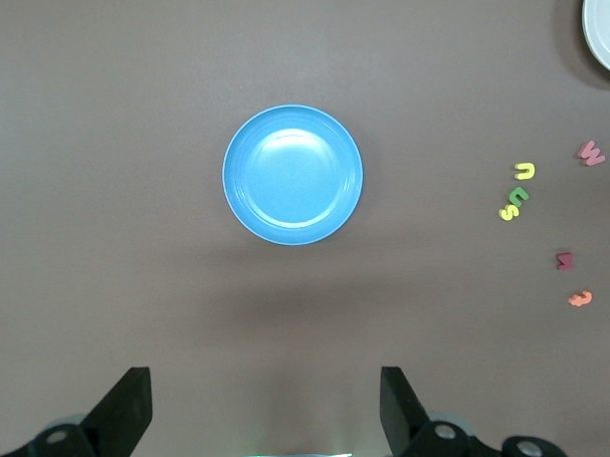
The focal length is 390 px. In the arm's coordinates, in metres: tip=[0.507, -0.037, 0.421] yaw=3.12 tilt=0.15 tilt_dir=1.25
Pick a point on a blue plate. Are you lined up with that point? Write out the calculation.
Blue plate: pixel (291, 161)
Going straight down, the gripper lands at: (297, 204)
Error right in the image ≈ -0.006 m
Error up in the image ≈ 0.064 m
Image right, in the arm's axes = (cos(yaw), sin(yaw)) = (cos(3.12), sin(3.12)) = (-1.000, 0.022)
Image up, in the arm's axes = (-sin(yaw), cos(yaw)) = (-0.022, -1.000)
Move = error right × image right + error up × image up = -0.006 × (-1.000, 0.022) + 0.064 × (-0.022, -1.000) = (0.005, -0.064) m
New position = tip + move = (0.507, -0.037) + (0.005, -0.064) = (0.512, -0.101) m
Distance to move = √(0.005² + (-0.064)²) = 0.064 m
Lined up (within 0.02 m)? 0.064 ≥ 0.02, so no
